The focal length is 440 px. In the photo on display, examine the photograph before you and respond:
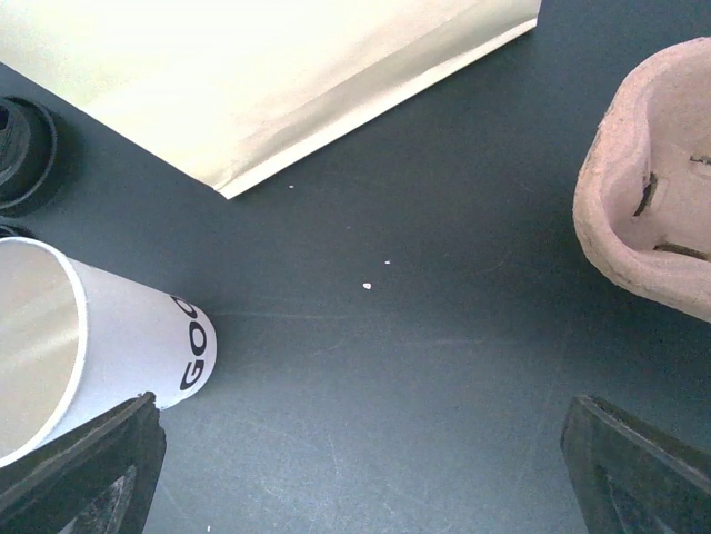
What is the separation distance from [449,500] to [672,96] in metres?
0.207

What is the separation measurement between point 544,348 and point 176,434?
0.705 feet

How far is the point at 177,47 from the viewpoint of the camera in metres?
0.159

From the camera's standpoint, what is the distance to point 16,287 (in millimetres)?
177

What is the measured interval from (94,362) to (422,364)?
15.1cm

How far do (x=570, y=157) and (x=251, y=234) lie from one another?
0.188 meters

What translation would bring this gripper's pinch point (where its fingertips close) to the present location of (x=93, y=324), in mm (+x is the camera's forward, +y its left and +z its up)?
(65, 99, 12)

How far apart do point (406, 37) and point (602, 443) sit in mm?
191

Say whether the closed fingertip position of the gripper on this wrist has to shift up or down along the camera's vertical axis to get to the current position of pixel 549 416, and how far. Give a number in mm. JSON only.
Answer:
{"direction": "down", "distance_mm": 39}

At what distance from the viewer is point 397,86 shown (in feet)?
0.801

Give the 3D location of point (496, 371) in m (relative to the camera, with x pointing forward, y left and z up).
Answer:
(0.220, -0.074, -0.052)

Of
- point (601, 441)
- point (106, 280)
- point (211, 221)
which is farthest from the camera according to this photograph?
point (211, 221)

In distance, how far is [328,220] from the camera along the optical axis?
0.855 feet

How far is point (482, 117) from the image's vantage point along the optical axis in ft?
0.813

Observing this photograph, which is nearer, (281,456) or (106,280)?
(106,280)

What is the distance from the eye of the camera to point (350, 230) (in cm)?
25.5

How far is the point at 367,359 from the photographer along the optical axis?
23.8 cm

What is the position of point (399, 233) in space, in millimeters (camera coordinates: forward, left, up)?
(248, -27, 20)

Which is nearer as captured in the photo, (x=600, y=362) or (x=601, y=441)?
(x=601, y=441)

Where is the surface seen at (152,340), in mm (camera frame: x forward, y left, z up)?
(195, 89, -33)

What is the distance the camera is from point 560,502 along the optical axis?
202 millimetres

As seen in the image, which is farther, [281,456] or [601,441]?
[281,456]

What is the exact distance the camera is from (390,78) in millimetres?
233

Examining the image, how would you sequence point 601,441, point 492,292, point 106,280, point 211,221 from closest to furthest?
point 601,441
point 106,280
point 492,292
point 211,221

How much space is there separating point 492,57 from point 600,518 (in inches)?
9.67

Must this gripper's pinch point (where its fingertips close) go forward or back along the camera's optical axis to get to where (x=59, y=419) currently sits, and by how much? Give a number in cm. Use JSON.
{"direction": "forward", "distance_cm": 5.7}

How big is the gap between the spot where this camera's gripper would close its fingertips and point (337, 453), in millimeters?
153
